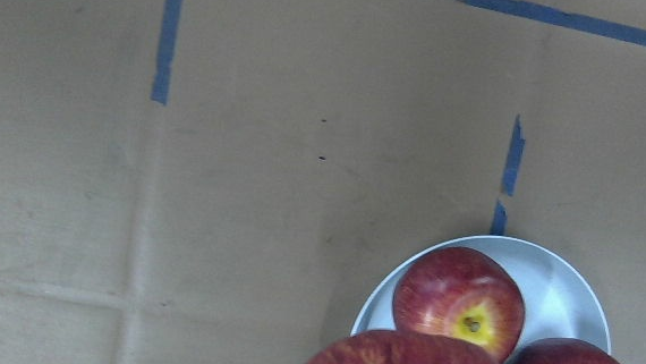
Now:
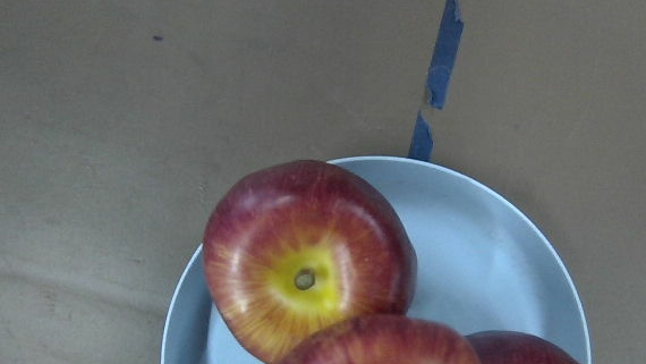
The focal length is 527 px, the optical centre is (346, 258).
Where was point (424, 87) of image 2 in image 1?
[500, 183]
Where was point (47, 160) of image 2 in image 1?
[245, 244]
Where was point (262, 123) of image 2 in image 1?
[395, 211]
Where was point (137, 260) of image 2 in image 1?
[312, 307]
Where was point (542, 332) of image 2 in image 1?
[578, 335]
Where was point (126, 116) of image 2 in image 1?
[301, 211]
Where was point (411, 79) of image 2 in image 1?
[492, 178]
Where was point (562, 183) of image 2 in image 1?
[587, 238]
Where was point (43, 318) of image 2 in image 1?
[247, 351]
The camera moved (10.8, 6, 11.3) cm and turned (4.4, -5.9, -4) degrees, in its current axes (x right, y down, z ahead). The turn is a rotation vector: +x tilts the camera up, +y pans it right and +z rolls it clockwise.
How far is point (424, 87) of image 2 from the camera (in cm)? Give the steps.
In image 1: (500, 183)
Lens distortion: small
Corrected for the turn = (500, 183) rotated by (-4.4, 5.9, 4) degrees = (563, 235)
Disparity in y = 235 - 87 = 148 px
Pixels from centre = 235 - 258 = -23 px
Depth = (focal length · move down - pixels from centre · move ahead) / disparity = (527 · 6 - (-23) · 11.3) / 148 = (3162 - (-259.9)) / 148 = 3421.9 / 148 = 23.1 cm
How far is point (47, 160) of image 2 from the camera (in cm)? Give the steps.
In image 1: (245, 244)
Lens distortion: small
Corrected for the turn = (245, 244) rotated by (-4.4, 5.9, 4) degrees = (300, 279)
Disparity in x = 300 - 47 = 253 px
Pixels from centre = 300 - 346 = -46 px
Depth = (focal length · move right - pixels from centre · move ahead) / disparity = (527 · 10.8 - (-46) · 11.3) / 253 = (5691.6 - (-519.8)) / 253 = 6211.4 / 253 = 24.6 cm
